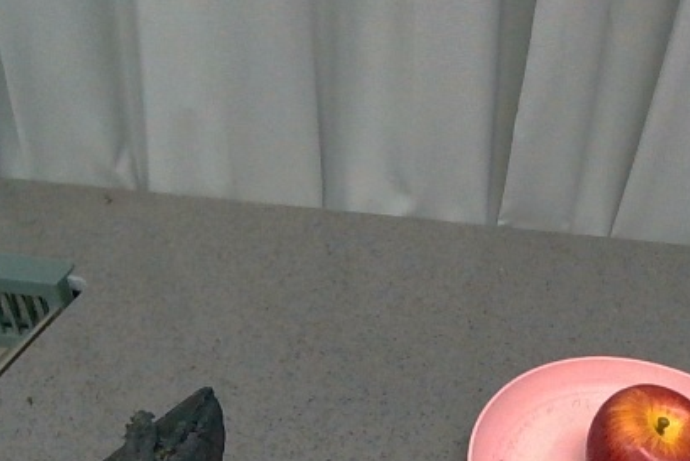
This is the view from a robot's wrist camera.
> From the wrist camera view, is the apple on the gripper's left side? Format: JSON
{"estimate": false}
> Would the hand remain short of the apple following a 0.3 meters forward move along its axis? Format: JSON
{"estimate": false}
> wrist view, how much up or down to line the jaws with the apple? (Unit: m) Format: JSON Count down as positive.
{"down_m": 0.201}
